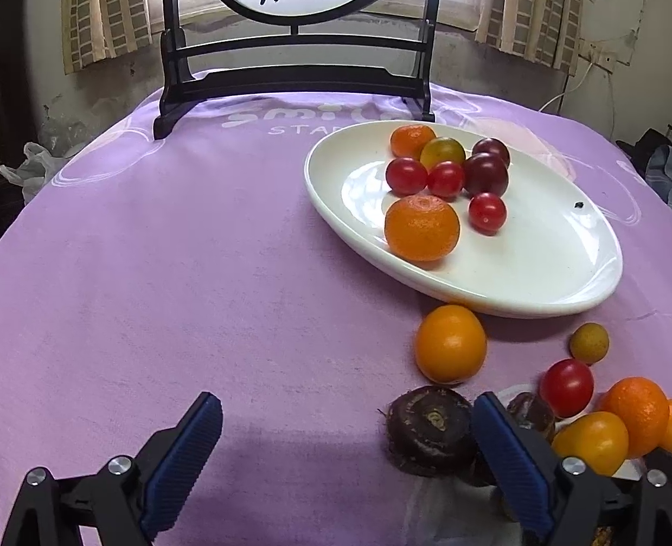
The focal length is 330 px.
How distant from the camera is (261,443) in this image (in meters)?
0.13

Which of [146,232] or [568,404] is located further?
[146,232]

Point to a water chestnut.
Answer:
(430, 430)

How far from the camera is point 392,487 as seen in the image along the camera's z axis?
117 mm

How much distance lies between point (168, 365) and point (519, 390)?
185mm

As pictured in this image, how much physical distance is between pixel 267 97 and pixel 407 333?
15.98 inches

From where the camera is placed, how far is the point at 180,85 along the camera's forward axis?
38.9cm

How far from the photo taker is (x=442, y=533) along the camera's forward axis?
0.10 meters

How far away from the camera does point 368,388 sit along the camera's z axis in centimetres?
15.0

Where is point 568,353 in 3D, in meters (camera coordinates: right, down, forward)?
(0.143, 0.046, 0.164)

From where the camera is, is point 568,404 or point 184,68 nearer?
point 568,404

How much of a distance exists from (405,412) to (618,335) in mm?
183

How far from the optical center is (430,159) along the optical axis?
0.26 meters

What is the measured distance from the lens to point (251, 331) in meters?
0.17

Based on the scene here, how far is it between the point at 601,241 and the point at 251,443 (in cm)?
28.6

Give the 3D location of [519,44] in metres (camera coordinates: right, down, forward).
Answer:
(0.463, -0.614, 0.621)

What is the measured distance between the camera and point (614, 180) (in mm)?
339

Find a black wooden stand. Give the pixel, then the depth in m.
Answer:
[297,86], 0.403 m

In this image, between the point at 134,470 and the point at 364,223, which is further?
the point at 364,223

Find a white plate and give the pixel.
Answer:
(541, 303)
